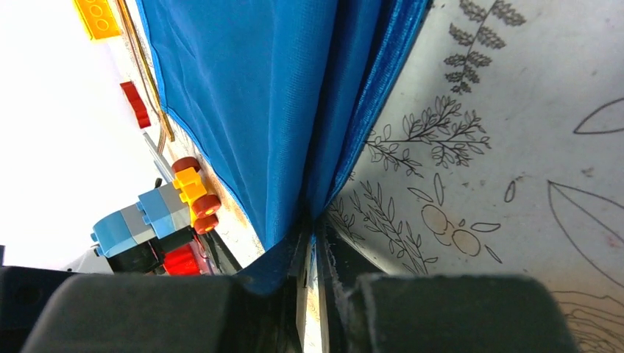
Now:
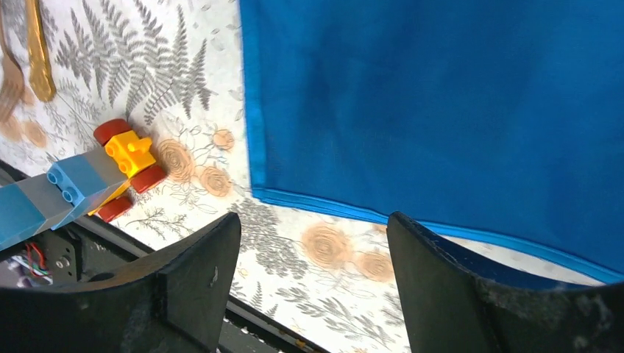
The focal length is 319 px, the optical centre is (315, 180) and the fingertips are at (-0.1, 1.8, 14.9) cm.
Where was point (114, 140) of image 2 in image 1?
[176, 176]
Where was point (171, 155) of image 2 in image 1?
[217, 186]
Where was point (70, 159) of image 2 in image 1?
[147, 192]
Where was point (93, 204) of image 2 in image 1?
[176, 223]
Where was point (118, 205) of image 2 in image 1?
[204, 222]
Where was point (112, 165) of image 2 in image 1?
[177, 195]
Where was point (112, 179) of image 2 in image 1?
[175, 207]
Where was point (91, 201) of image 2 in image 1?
[171, 222]
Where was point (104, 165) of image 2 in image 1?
[171, 195]
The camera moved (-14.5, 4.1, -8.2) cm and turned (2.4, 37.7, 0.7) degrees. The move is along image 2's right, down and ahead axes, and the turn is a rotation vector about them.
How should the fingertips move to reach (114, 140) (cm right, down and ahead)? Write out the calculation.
Match in image 1: (176, 176)
Lens distortion: small
Corrected for the turn = (176, 176) rotated by (-2.4, -37.7, -0.7) degrees = (-267, 198)
Parallax in x = -267 - 114 = -381 px
Pixels from centre = -267 - 315 = -582 px
Depth = (focal length × move right - pixels from centre × move ahead) / parallax = (319 × (-14.5) - (-582) × (-8.2)) / (-381) = (-4625.5 - 4772.4) / (-381) = -9397.9 / (-381) = 24.7 cm
Right of the camera = (x - centre x) × depth / focal length = (114 - 315) × 24.7 / 319 = -15.6 cm
Down from the camera = (y - centre y) × depth / focal length = (140 - 180) × 24.7 / 319 = -3.1 cm
Offset = (right, down, depth) - fingertips = (-15.6, -3.1, 24.7) - (-0.1, 1.8, 14.9) = (-15.5, -4.9, 9.8) cm
Between the fingers? no
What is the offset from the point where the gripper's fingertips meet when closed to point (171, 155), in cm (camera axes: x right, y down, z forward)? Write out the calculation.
Match in image 1: (217, 186)
Lens distortion: small
Corrected for the turn = (217, 186) rotated by (-2.4, -37.7, -0.7) degrees = (-137, 212)
Parallax in x = -137 - 171 = -308 px
Pixels from centre = -137 - 315 = -452 px
Depth = (focal length × move right - pixels from centre × move ahead) / parallax = (319 × (-14.5) - (-452) × (-8.2)) / (-308) = (-4625.5 - 3706.4) / (-308) = -8331.9 / (-308) = 27.1 cm
Right of the camera = (x - centre x) × depth / focal length = (171 - 315) × 27.1 / 319 = -12.2 cm
Down from the camera = (y - centre y) × depth / focal length = (155 - 180) × 27.1 / 319 = -2.1 cm
Offset = (right, down, depth) - fingertips = (-12.2, -2.1, 27.1) - (-0.1, 1.8, 14.9) = (-12.1, -3.9, 12.2) cm
Between the fingers? no
